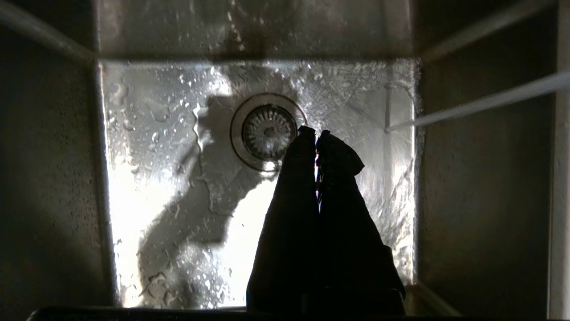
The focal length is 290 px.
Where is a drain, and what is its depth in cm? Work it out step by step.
Location: (268, 121)
Endpoints: (244, 161), (284, 96)
Size in the image = sqrt((284 - 244)**2 + (161 - 96)**2) = 76 px
Real size ~ 11.5 cm
Distance from the camera = focal length * real size / size in the image = 290 * 11.5 / 76 = 43.9 cm
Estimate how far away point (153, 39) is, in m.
0.346
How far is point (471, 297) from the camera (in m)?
0.384
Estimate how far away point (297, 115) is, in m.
0.444
